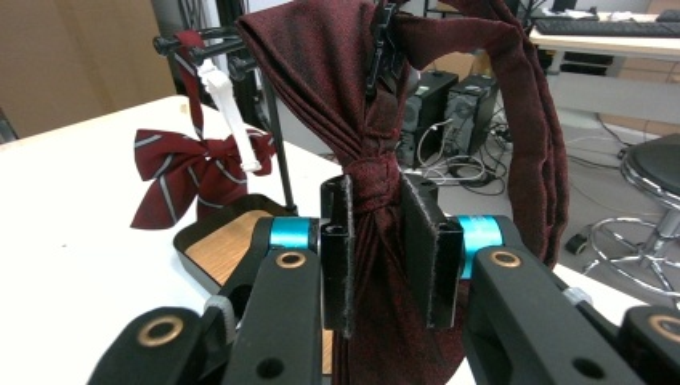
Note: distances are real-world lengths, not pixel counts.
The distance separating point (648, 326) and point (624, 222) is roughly 1.51 metres.
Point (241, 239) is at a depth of 0.33 metres.
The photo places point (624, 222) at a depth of 1.22 metres.
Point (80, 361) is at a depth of 0.25 metres.
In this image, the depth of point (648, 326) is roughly 0.05 metres.
